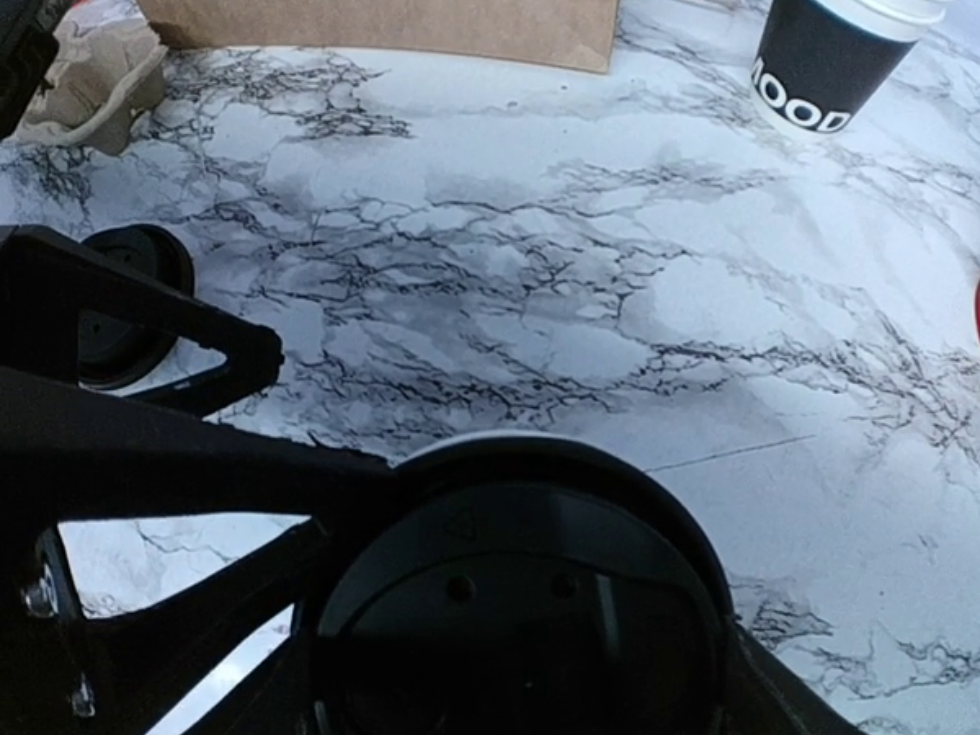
1. Of the two sideways gaps around the cup at column 833, row 46, is the gap to the left border the larger one?
Yes
2. Rotate the picture 90 degrees clockwise: which edge, bottom or top, is the cup at column 833, row 46 now closer to?
Bottom
